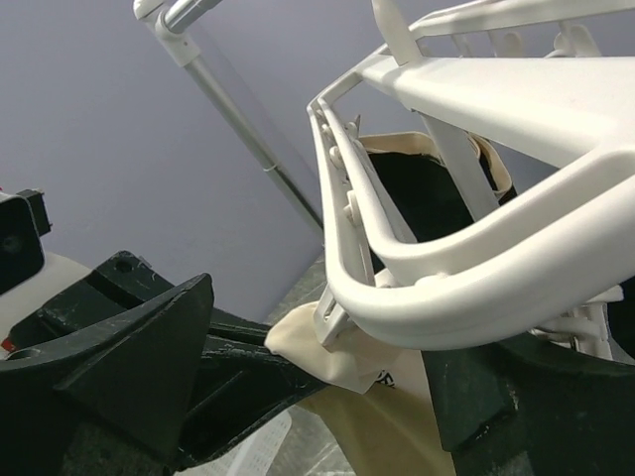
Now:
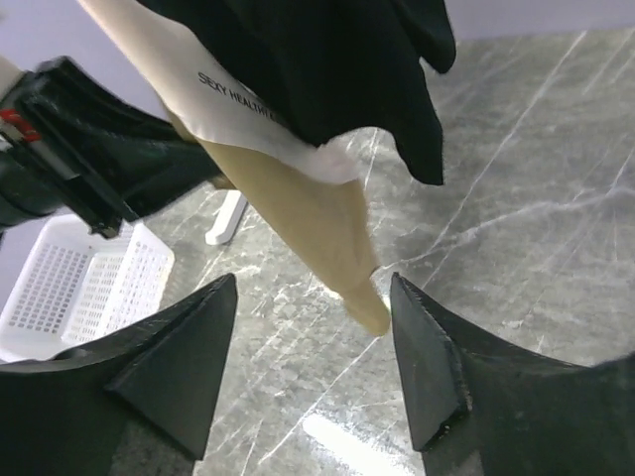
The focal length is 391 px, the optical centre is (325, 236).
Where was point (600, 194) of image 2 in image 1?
out of view
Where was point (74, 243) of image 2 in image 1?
hidden
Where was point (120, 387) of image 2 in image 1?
on the gripper
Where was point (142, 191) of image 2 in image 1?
moved
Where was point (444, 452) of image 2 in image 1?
on the gripper
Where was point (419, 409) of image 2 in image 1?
on the gripper
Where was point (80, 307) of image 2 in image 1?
hidden
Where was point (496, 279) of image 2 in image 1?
out of view
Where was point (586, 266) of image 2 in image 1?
out of view
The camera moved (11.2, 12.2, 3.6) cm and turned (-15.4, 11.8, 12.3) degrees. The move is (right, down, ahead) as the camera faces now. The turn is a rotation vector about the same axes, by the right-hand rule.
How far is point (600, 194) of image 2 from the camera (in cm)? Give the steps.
In image 1: out of view, so can't triangulate
Depth: about 36.9 cm
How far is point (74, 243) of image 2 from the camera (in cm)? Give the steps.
In image 1: hidden, so can't triangulate
Depth: about 78.5 cm
